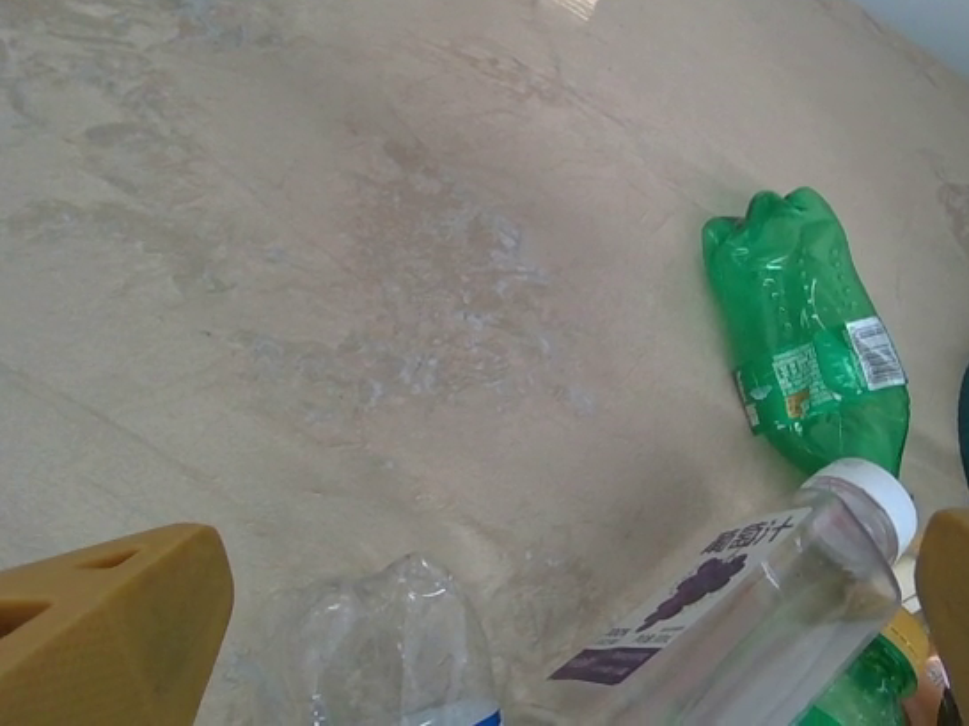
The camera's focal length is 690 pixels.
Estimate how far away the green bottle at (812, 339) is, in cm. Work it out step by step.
Real span: about 6.6 cm
Opposite edges: (733, 368), (877, 316)
Span in pixels = sqrt((877 - 733)^2 + (368 - 316)^2) = 153 px
Distance from the camera = focal length * real span / span in pixels = 690 * 6.6 / 153 = 29.8 cm
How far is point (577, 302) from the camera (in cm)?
30.2
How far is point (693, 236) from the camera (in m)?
0.346
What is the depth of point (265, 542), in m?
0.218
